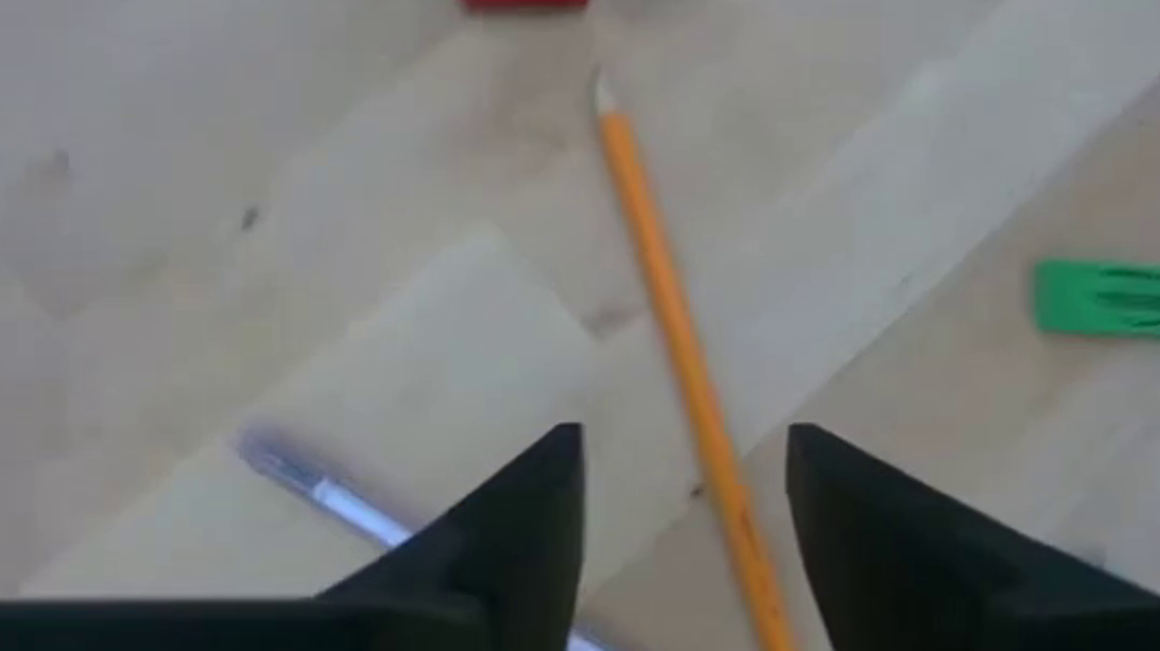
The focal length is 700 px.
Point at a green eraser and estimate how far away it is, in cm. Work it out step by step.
Location: (1098, 298)
Edges: (1124, 334), (1129, 263)
Size in pixels = sqrt((1129 - 1124)^2 + (334 - 263)^2) = 71 px
Physical size ≈ 2.0 cm
Distance from the camera = focal length * physical size / size in pixels = 700 * 2.0 / 71 = 19.7 cm
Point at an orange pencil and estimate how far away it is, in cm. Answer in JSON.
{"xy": [617, 136], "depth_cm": 18.9}
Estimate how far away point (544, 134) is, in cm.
19.0
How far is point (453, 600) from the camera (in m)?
0.06
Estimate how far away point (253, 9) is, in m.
0.19
